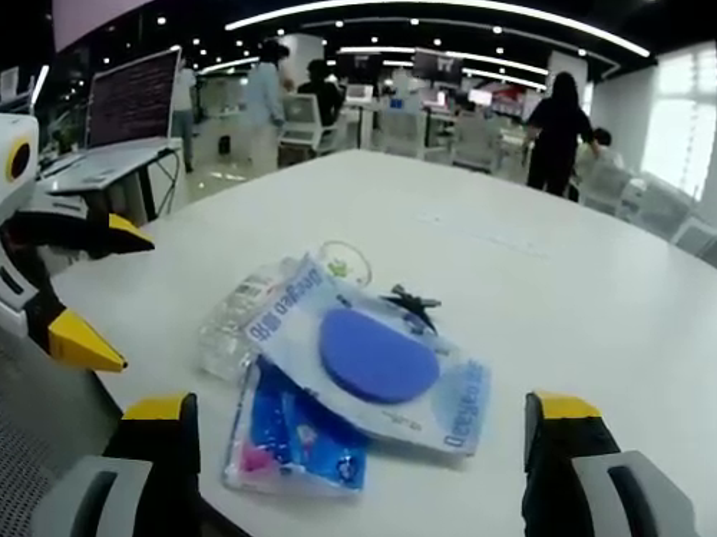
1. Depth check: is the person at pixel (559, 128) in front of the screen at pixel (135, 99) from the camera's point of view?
No.
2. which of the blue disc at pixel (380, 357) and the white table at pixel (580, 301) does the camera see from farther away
My answer is the white table.
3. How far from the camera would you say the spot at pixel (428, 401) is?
The spot at pixel (428, 401) sits about 22.6 cm away.
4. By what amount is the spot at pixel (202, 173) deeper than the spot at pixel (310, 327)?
336.3 cm.
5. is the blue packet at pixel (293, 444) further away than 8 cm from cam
Yes.
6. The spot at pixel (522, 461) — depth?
Estimated at 18.8 cm.
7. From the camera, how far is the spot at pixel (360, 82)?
Close to 309.8 cm.
